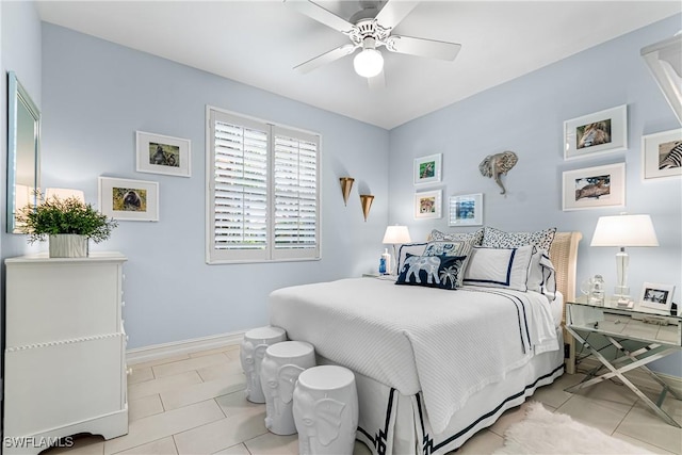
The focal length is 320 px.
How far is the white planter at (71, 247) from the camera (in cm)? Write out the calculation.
Edges: (48, 246), (88, 246)
Physical span ≈ 21.8 cm
Apparent span = 88 - 48 = 40 px
Depth = focal length * physical span / apparent span = 320 * 21.8 / 40 = 174.4 cm
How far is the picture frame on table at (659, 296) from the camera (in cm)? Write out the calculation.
Edges: (640, 298), (672, 303)
Physical span ≈ 22.7 cm
Apparent span = sqrt((672 - 640)^2 + (303 - 298)^2) = 32 px
Depth = focal length * physical span / apparent span = 320 * 22.7 / 32 = 227.0 cm
